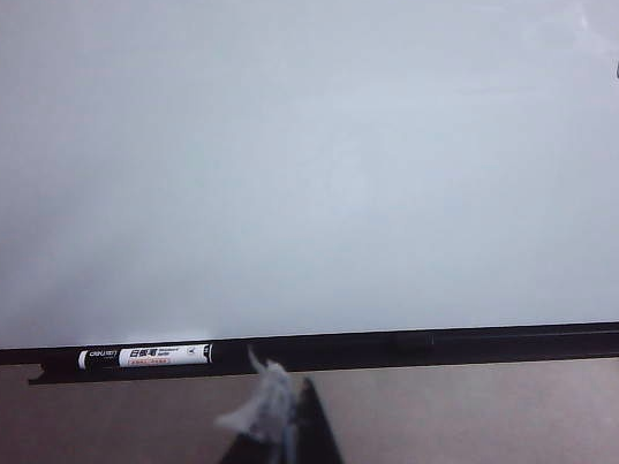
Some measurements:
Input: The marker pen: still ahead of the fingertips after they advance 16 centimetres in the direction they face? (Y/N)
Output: Y
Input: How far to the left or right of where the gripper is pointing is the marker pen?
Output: 14.7 centimetres left
